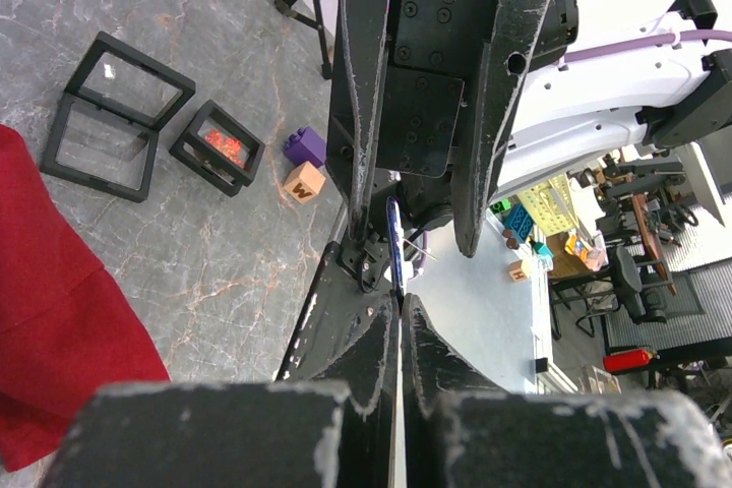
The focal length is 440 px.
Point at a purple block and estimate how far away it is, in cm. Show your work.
Location: (305, 147)
Endpoints: (305, 128), (305, 162)
Size in pixels = 162 - 128 = 34 px
Actual size ≈ 3.8 cm
Distance from the camera = focal length * actual size / size in pixels = 440 * 3.8 / 34 = 49.2 cm
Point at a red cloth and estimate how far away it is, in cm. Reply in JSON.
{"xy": [59, 340], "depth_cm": 23.2}
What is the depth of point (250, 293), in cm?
40.8
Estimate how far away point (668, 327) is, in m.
4.073
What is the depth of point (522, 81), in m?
0.177
